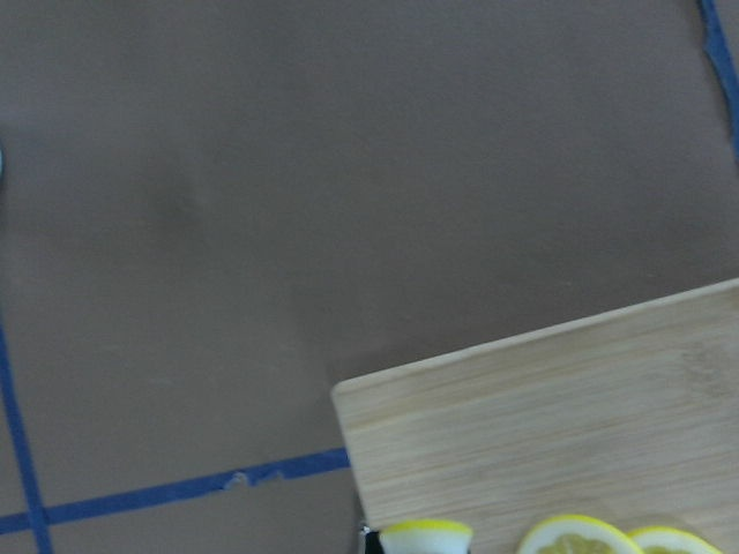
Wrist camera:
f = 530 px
Prompt: From the camera, how far is pixel (118, 64)? Tell me briefly.
Response: I'd estimate 29.3 centimetres.

Prompt: How far is pixel (159, 455) from pixel (538, 279)? Tell me briefly.
Response: About 22.1 centimetres apart.

Prompt: How much depth separates pixel (538, 279) from pixel (24, 495)? Tell me briefly.
Response: By about 5.0 centimetres.

Prompt: Guess how far pixel (159, 455) is from the lens. Tell me briefly.
Response: Maybe 29.1 centimetres.

